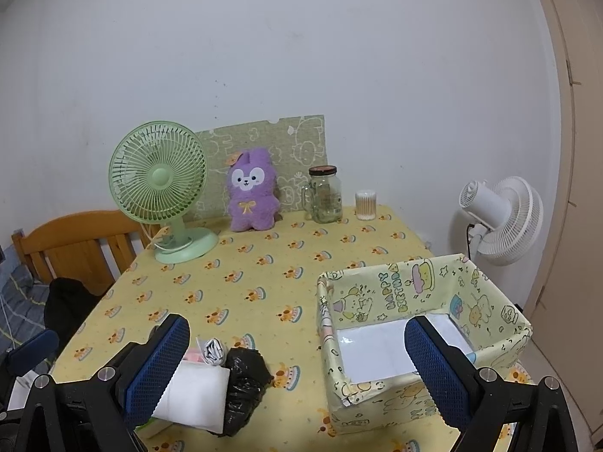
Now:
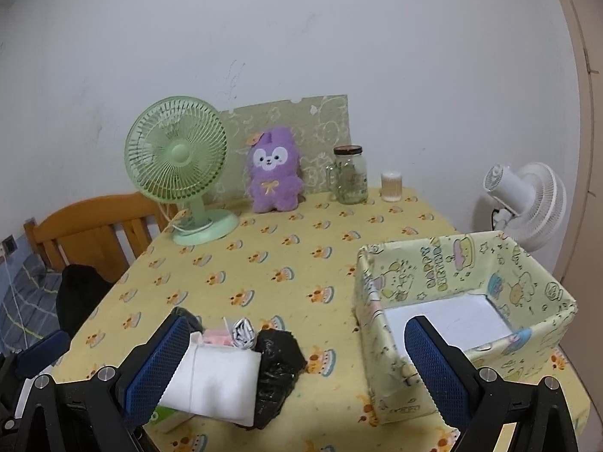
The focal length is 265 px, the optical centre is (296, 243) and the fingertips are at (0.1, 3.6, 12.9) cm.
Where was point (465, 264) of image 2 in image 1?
[424, 287]
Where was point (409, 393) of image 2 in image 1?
[354, 409]
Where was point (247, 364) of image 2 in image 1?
[218, 378]
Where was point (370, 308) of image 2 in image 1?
[322, 332]
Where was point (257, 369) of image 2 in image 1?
[226, 383]
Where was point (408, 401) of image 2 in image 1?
[356, 416]
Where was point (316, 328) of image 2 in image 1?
[283, 346]
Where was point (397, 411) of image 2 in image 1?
[349, 423]
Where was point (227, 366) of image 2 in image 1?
[201, 380]
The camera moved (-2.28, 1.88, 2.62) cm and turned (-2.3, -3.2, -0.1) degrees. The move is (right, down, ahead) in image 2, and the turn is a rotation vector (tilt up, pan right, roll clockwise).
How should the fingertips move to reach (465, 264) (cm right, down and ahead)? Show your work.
Match in image 1: (424, 287)
Lens distortion: too large to triangulate
Depth ≈ 26.9 cm
Right of the camera ≈ 20.1 cm
Down from the camera ≈ 2.6 cm
Offset = (right, down, depth) − fingertips = (20.1, 2.6, 26.9) − (0.1, 3.6, 12.9) = (20.0, -1.0, 14.0) cm
Between the fingers? no
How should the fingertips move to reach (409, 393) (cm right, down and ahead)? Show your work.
Match in image 1: (354, 409)
Lens distortion: too large to triangulate
Depth ≈ 14.6 cm
Right of the camera ≈ 7.6 cm
Down from the camera ≈ 10.2 cm
Offset = (right, down, depth) − fingertips = (7.6, 10.2, 14.6) − (0.1, 3.6, 12.9) = (7.5, 6.6, 1.7) cm
Between the fingers? no
